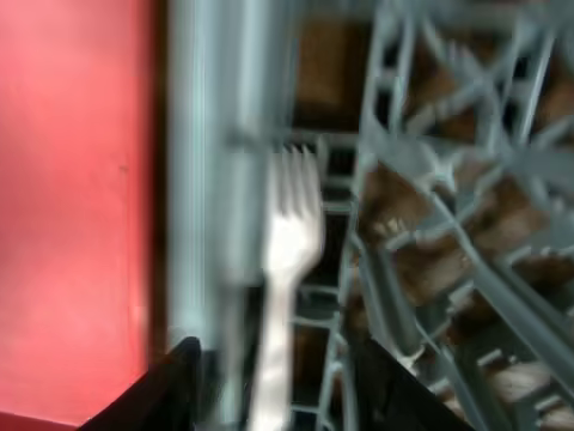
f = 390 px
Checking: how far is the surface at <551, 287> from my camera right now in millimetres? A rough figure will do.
approximately 189mm
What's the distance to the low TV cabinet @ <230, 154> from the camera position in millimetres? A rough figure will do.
No low TV cabinet in view, so I can't say.
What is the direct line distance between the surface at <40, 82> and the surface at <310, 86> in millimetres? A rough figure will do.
approximately 135mm
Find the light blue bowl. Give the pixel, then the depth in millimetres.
I can't tell, because I don't see any light blue bowl.
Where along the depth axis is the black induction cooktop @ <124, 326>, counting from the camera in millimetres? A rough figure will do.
This photo doesn't show any black induction cooktop.
